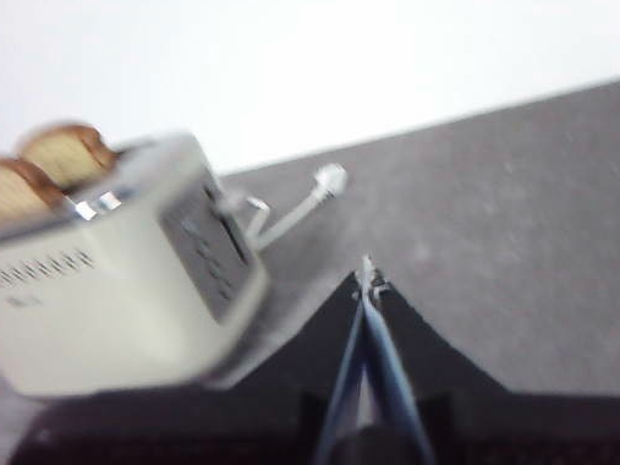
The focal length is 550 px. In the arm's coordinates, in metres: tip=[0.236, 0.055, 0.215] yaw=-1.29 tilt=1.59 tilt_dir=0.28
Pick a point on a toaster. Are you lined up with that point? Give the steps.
Toaster: at (126, 288)
Where the gripper would land if lowered vertically: below the picture
Offset right in the picture ≈ -0.213 m
Offset up in the picture ≈ 0.242 m
Picture right, in the arm's axes = (cos(yaw), sin(yaw)) = (cos(-1.29), sin(-1.29)) = (0.277, -0.961)
Picture up, in the arm's axes = (-sin(yaw), cos(yaw)) = (0.961, 0.277)
Move = offset right × picture right + offset up × picture up = -0.213 × (0.277, -0.961) + 0.242 × (0.961, 0.277) = (0.174, 0.272) m
Target = tip + move = (0.236, 0.055) + (0.174, 0.272) = (0.410, 0.327) m
Distance to move = √(0.174² + 0.272²) = 0.323 m
Lined up (within 0.02 m)? 0.323 ≥ 0.02, so no
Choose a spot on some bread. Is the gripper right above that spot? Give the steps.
Bread: at (6, 187)
Where the gripper would land if lowered vertically: below the picture
Offset right in the picture ≈ -0.291 m
Offset up in the picture ≈ 0.284 m
Picture right, in the arm's axes = (cos(yaw), sin(yaw)) = (cos(-1.29), sin(-1.29)) = (0.277, -0.961)
Picture up, in the arm's axes = (-sin(yaw), cos(yaw)) = (0.961, 0.277)
Move = offset right × picture right + offset up × picture up = -0.291 × (0.277, -0.961) + 0.284 × (0.961, 0.277) = (0.192, 0.358) m
Target = tip + move = (0.236, 0.055) + (0.192, 0.358) = (0.428, 0.413) m
Distance to move = √(0.192² + 0.358²) = 0.406 m
Lined up (within 0.02 m)? 0.406 ≥ 0.02, so no
